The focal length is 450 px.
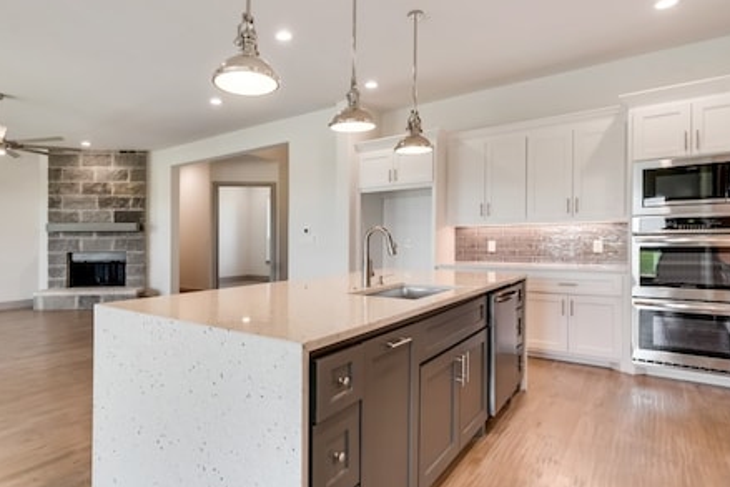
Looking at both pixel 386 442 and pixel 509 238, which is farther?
pixel 509 238

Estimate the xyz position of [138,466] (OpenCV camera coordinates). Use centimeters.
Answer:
(-86, 85, 162)

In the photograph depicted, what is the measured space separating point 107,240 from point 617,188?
25.2 feet

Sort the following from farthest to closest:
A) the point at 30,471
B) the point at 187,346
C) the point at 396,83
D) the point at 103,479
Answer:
the point at 396,83 → the point at 30,471 → the point at 103,479 → the point at 187,346

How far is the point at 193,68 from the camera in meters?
4.11

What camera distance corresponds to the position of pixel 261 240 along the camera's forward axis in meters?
10.7

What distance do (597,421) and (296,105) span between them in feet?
14.2

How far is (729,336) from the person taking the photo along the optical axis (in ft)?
12.2

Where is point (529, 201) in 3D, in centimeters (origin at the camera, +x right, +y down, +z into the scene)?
(157, -41, 464)

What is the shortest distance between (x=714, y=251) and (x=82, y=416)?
4.71m

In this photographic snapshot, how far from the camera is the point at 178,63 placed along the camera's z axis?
13.0ft

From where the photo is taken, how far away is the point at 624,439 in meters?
2.80

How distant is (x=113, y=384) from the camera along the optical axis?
1.70 metres

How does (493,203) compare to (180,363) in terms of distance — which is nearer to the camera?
(180,363)

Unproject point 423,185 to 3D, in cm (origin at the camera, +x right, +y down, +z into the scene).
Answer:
(58, -62, 490)

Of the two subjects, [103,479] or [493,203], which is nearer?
[103,479]

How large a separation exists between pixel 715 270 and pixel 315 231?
380 cm

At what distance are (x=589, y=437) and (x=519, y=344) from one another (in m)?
0.76

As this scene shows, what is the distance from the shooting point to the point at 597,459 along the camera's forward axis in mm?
2538

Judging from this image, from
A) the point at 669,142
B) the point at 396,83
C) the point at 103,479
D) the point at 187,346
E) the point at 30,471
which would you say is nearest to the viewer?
the point at 187,346

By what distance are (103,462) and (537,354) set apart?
3955 millimetres

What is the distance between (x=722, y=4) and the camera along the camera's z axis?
352 centimetres

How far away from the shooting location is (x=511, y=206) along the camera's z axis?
15.5 feet
